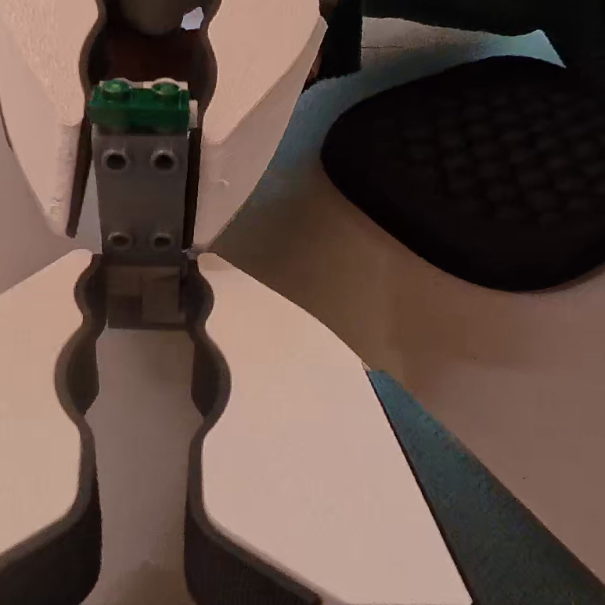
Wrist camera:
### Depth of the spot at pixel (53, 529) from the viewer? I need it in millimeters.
64 millimeters.

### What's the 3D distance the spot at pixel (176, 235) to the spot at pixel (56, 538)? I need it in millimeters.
68 millimeters.

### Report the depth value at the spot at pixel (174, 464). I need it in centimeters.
18.7 centimeters.

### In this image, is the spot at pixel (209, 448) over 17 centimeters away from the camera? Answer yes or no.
No.

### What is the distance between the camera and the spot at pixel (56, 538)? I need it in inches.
2.5 inches.

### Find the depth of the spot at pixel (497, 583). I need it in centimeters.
7.2 centimeters.

